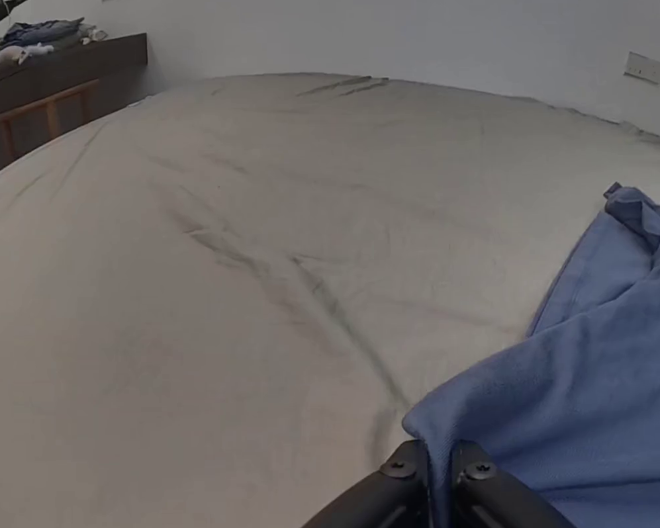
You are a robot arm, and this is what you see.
The extra depth of the point at (x=612, y=53) over the point at (x=316, y=167) is 46.4 centimeters.
Measured from the camera, the point at (x=180, y=457) is 17.5 centimeters away.
The range from the camera to the point at (x=485, y=139) is 63.7 centimeters.
As the crow flies, the point at (x=612, y=53) to the point at (x=410, y=34) is 75.9 centimeters.
